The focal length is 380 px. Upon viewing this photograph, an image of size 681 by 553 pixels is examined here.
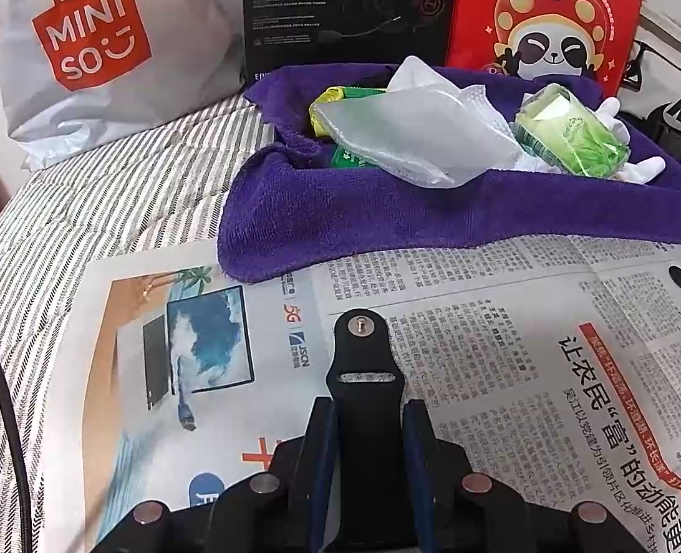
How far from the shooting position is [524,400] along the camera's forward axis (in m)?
0.125

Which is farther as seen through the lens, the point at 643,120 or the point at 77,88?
the point at 643,120

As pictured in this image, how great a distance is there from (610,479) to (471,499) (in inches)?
3.31

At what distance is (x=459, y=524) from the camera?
61 millimetres

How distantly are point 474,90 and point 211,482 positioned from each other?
0.911 feet

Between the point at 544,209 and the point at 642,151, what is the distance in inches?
8.25

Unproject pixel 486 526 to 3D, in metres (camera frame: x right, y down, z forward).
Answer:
(0.026, 0.046, 0.056)

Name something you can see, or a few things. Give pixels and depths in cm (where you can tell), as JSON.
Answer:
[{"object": "white Miniso bag", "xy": [94, 25]}, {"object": "striped bedcover", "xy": [63, 206], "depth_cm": 23.1}, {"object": "spread newspaper", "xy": [499, 318], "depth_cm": 15.4}, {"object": "metal stud", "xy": [361, 326], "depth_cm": 14.8}]

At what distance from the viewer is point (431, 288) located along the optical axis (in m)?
0.166

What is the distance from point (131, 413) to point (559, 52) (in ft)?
1.586

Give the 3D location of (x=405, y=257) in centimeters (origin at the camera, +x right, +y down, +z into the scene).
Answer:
(3.1, -0.9, 17.9)

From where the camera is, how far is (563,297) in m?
0.162

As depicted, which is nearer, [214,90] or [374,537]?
[374,537]

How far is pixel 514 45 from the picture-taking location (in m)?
0.324

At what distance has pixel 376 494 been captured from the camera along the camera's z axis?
0.334 ft

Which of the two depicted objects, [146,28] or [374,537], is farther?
[146,28]

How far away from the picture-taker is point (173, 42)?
26.2cm

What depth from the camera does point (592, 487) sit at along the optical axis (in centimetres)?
9.8
